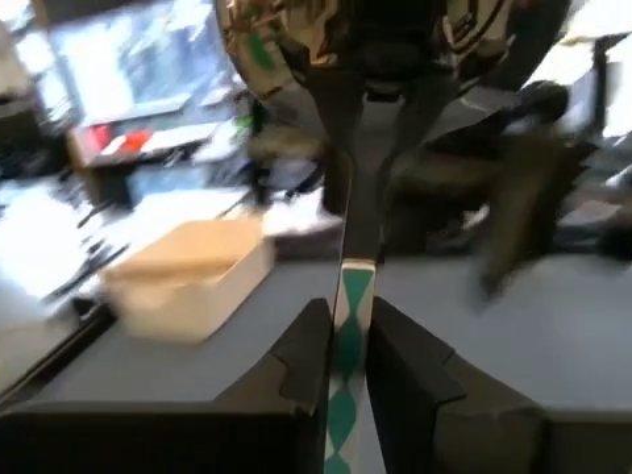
Operator: The spot at (598,306) is how far from the camera? A rough figure will do.
Robot: 17 inches
Operator: The teal-patterned handle seen at (352,329) is how far from the camera? A rough figure will do.
Robot: 4 inches
Operator: distance camera the spot at (610,188)
A rough figure will do.
Robot: 7 inches
Operator: What is the distance between the camera and the spot at (57,154)? A rough figure will do.
Robot: 79 inches
Operator: Could you estimate how far the spot at (349,48) is from the camera? A rough figure will do.
Robot: 4 inches
